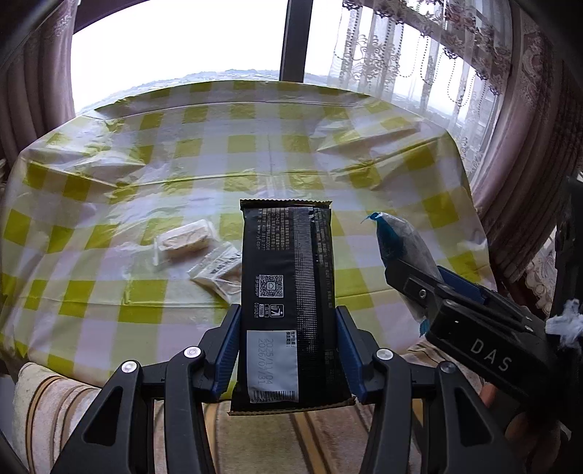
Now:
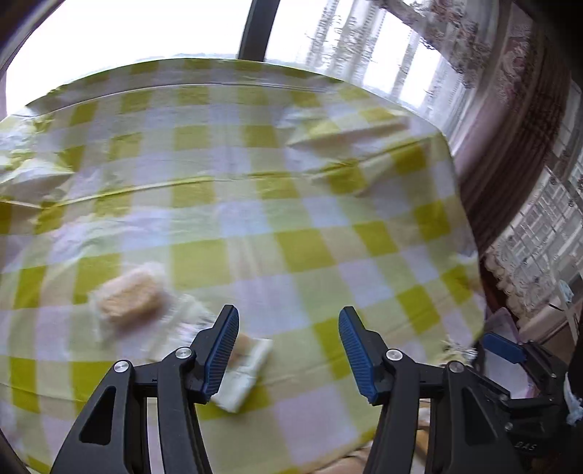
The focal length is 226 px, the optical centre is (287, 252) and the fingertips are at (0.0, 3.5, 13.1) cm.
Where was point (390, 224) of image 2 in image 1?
[400, 212]
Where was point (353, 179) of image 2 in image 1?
[370, 176]
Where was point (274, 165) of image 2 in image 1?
[306, 165]
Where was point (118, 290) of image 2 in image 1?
[177, 234]
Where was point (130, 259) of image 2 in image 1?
[189, 219]
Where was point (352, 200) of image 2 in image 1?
[368, 193]
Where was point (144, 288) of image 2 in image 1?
[197, 233]
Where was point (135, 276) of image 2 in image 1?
[191, 226]
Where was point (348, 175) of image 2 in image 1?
[366, 173]
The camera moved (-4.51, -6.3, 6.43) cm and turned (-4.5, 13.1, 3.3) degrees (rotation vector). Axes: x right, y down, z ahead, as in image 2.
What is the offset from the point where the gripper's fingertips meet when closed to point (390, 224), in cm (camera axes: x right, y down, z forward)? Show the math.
In image 1: (400, 212)
Lens distortion: too large to triangulate
Depth by eye ~ 30.6 cm
Right of the camera ~ 15.1 cm
Down from the camera ~ -4.1 cm
From the fingertips = (right, down, depth) - fingertips = (15.1, -4.1, 30.6) - (0.0, 3.5, 13.1) = (15.1, -7.6, 17.5) cm
Between the fingers? no
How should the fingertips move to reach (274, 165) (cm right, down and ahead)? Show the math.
In image 1: (306, 165)
Lens distortion: too large to triangulate
Depth by eye ~ 32.4 cm
Right of the camera ~ -2.0 cm
Down from the camera ~ -13.1 cm
From the fingertips = (right, down, depth) - fingertips = (-2.0, -13.1, 32.4) - (0.0, 3.5, 13.1) = (-2.0, -16.6, 19.3) cm
Between the fingers? no
